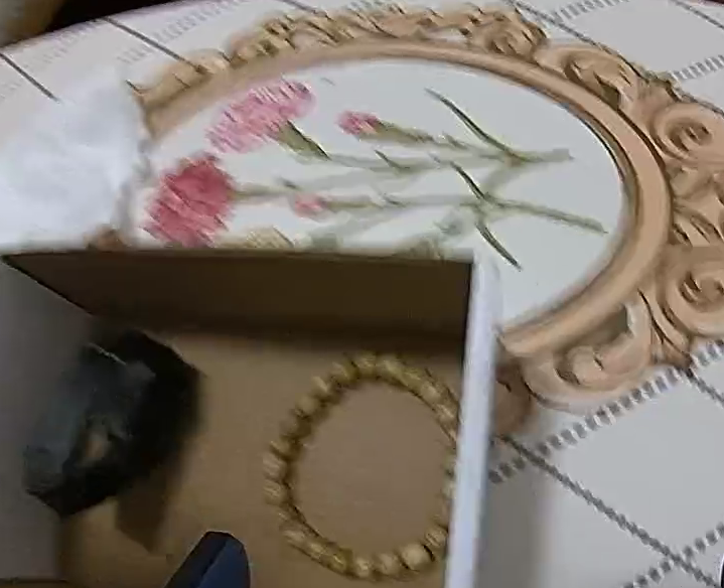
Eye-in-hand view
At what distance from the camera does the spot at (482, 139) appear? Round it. 10 inches.
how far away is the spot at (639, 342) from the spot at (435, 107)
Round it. 5 inches.
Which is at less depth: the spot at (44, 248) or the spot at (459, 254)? The spot at (459, 254).
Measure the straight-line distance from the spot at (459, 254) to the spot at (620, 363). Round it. 3 inches.
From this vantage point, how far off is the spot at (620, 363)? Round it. 8 inches.
